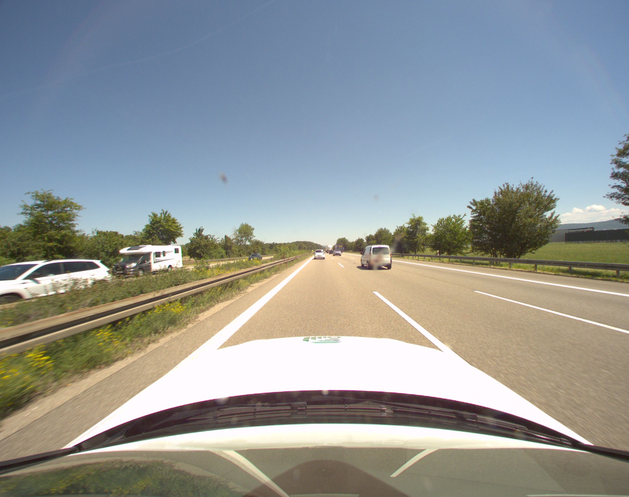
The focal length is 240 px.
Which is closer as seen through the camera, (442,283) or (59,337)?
(59,337)

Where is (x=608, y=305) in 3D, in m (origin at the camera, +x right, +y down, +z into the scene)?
(7.30, 1.46, 5.94)

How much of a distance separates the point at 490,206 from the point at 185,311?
27203 mm

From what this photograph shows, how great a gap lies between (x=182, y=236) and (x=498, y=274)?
140 ft

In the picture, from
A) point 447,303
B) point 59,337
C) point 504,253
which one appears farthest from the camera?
point 504,253

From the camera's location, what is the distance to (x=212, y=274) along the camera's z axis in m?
7.61

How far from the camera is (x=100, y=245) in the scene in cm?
2729

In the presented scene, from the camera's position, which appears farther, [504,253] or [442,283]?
[504,253]

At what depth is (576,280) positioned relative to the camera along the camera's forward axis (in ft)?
34.5

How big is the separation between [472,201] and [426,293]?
2223 centimetres

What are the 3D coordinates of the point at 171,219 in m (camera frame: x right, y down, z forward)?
(-24.33, -4.50, 38.93)

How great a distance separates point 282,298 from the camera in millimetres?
7436

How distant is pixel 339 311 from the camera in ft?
19.0

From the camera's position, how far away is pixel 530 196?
65.2ft

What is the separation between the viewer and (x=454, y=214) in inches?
1358

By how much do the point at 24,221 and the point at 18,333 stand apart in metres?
30.5

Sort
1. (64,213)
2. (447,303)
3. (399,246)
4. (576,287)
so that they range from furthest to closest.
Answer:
(399,246) > (64,213) > (576,287) > (447,303)

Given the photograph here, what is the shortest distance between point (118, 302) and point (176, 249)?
80.7ft

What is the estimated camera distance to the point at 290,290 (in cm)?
890

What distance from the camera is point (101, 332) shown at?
3.34 metres

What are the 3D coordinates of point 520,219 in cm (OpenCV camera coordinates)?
(1675, -224, 1954)

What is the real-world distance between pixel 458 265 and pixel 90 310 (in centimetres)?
2242

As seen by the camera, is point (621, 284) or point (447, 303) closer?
point (447, 303)
